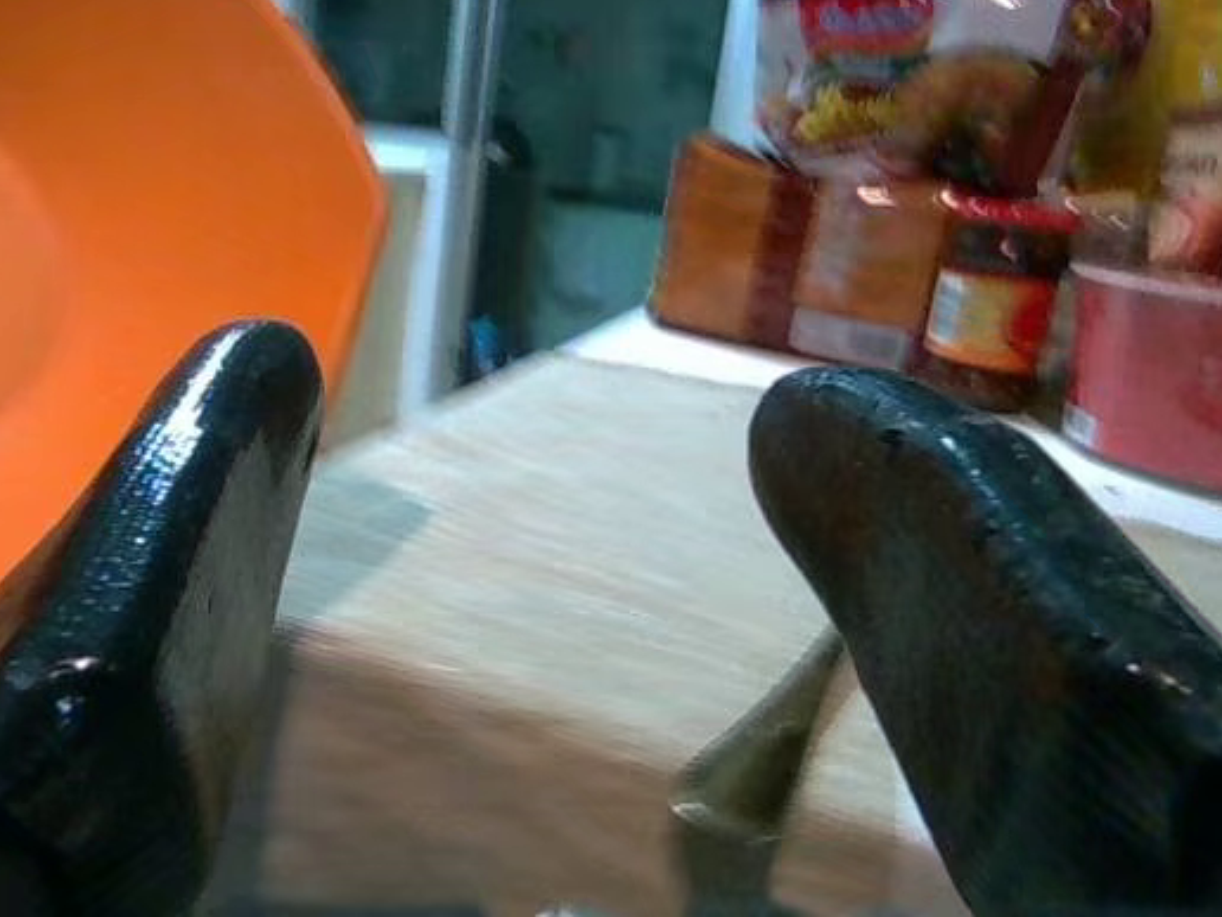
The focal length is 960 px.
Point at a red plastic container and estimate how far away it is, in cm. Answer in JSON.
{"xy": [1154, 342], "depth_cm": 41.1}
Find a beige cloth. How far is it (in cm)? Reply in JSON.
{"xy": [543, 591], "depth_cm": 25.9}
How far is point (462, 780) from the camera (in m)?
0.209
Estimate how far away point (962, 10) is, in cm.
53.0
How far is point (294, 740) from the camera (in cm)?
22.8
